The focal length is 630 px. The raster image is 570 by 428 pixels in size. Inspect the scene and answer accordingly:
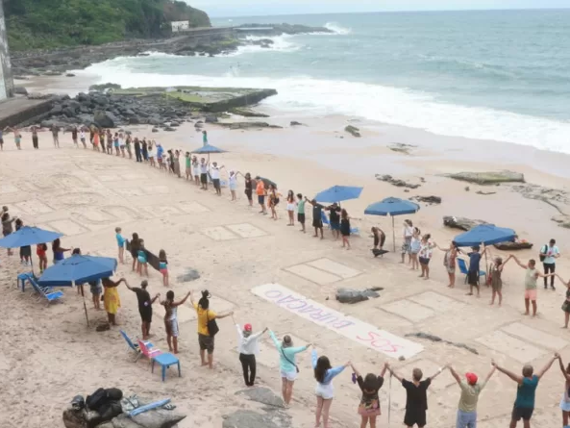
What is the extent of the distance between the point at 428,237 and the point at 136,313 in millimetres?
7314

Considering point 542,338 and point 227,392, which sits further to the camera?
point 542,338

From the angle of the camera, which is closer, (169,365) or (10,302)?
(169,365)

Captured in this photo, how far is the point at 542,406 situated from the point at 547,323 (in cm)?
358

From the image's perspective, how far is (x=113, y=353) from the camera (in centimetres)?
1153

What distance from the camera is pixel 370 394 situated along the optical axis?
28.7 ft

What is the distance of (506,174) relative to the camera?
26964 mm

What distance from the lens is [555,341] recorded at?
12716 mm

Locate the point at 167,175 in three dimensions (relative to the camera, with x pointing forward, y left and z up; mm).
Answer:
(26615, 4962, 1626)

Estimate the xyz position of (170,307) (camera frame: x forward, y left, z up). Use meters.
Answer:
(11.36, 2.06, -1.68)

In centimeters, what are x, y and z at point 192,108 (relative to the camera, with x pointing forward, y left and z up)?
(4885, 716, 820)

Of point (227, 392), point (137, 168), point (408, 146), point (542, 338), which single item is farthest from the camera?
point (408, 146)

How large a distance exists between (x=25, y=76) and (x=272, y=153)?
171 ft

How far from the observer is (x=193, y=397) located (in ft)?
31.6

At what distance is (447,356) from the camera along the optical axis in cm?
1198

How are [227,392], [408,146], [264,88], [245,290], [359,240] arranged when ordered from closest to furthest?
[227,392], [245,290], [359,240], [408,146], [264,88]

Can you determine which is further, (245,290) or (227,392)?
(245,290)

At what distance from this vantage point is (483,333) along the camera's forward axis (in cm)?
1305

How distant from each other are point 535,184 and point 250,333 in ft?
65.0

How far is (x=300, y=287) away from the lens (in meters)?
15.4

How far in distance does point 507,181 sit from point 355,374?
19.5m

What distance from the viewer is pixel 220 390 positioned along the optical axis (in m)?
10.0

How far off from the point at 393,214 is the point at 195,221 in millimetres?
6722
